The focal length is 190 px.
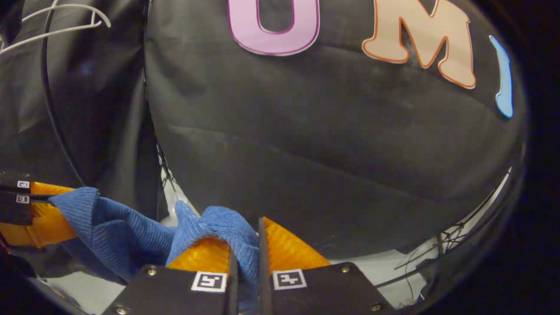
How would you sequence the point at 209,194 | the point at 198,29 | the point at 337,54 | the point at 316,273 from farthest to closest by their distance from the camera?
the point at 209,194 → the point at 198,29 → the point at 337,54 → the point at 316,273

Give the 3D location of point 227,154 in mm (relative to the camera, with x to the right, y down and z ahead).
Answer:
(-185, -11, 656)

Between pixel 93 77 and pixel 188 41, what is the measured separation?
14.27 inches

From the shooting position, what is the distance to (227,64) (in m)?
0.47

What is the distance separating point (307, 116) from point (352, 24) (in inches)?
11.81

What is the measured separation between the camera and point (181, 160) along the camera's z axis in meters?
0.77

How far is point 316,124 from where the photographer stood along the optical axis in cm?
49.6

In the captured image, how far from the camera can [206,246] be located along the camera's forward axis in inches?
3.91

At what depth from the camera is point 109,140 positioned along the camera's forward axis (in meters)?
0.50

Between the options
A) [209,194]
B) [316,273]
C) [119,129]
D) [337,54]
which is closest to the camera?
[316,273]

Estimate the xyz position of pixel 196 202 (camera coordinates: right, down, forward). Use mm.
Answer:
(-443, 288, 935)

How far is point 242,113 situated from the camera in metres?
0.54

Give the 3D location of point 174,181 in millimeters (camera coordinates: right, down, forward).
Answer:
(-588, 164, 946)

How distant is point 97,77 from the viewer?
1.125 feet

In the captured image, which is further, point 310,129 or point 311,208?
point 311,208

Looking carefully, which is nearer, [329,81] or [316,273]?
[316,273]

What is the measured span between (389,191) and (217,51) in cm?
72.3

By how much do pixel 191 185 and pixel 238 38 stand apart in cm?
76.8

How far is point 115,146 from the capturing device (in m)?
0.53

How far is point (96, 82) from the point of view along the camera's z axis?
349 mm

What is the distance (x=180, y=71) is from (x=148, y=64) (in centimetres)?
18.1

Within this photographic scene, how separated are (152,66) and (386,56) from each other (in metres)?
0.77
